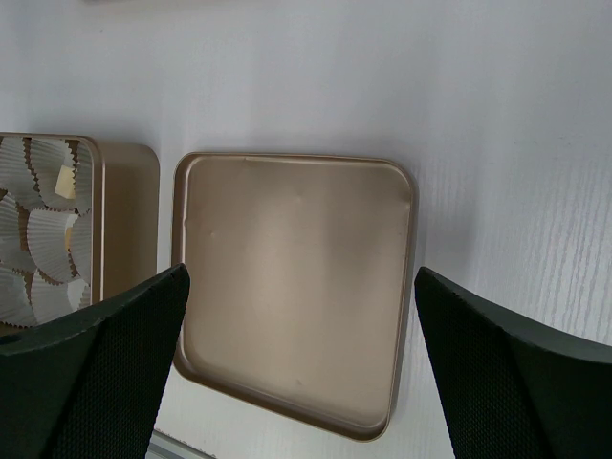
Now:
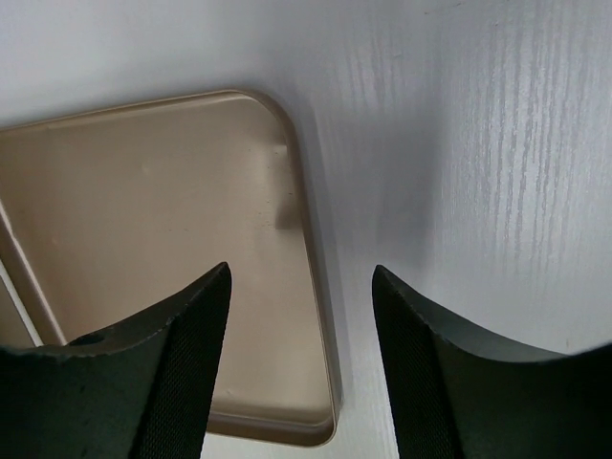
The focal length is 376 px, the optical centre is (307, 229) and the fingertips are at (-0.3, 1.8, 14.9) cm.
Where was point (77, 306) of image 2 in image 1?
[205, 284]
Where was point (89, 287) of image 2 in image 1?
[221, 271]
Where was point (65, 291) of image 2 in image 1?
[202, 271]
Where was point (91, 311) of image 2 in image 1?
[214, 289]
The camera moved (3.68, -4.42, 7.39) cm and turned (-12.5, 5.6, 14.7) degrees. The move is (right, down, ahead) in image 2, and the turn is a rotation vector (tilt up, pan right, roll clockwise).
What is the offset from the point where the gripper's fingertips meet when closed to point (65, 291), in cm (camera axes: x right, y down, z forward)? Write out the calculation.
Same point in image 1: (202, 271)
Lens distortion: small
Without the rotation = (202, 271) rotated by (12.5, -5.6, -14.7) degrees = (167, 220)
Shift in x = 167 − 65 = 102 px
Pixels from centre = 167 − 307 = -140 px
Depth = (focal length × move right − pixels from centre × move ahead) / shift = (376 × 3.68 − (-140) × 7.39) / 102 = (1383.68 − (-1034.6)) / 102 = 2418.28 / 102 = 23.7 cm
Right of the camera ≈ -15.5 cm
Down from the camera ≈ 4.0 cm
From the fingertips = (right, down, depth) − fingertips = (-15.5, 4.0, 23.7) − (-0.3, 1.8, 14.9) = (-15.2, 2.2, 8.8) cm
Between the fingers? no
